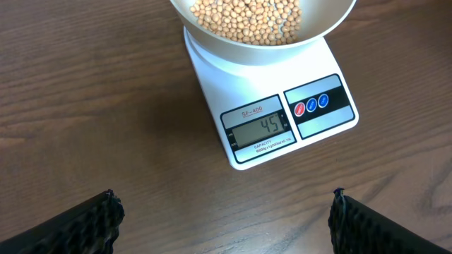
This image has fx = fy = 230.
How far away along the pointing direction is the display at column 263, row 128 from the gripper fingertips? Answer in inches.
The display at column 263, row 128: 5.7 inches.
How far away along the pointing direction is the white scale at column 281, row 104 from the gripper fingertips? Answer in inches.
The white scale at column 281, row 104: 6.3 inches.
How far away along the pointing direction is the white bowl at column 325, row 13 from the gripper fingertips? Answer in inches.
The white bowl at column 325, row 13: 6.7 inches.
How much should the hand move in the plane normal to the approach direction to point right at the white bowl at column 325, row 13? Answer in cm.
You'd move 9.3 centimetres right and 7.5 centimetres up.
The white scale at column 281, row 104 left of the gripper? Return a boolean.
False
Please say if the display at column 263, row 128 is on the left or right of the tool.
Right for the display at column 263, row 128.
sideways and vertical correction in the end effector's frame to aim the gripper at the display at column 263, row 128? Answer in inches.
Move the gripper 1.5 inches right and 1.3 inches down.
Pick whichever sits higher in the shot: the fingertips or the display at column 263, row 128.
In the shot, the display at column 263, row 128 appears higher than the fingertips.
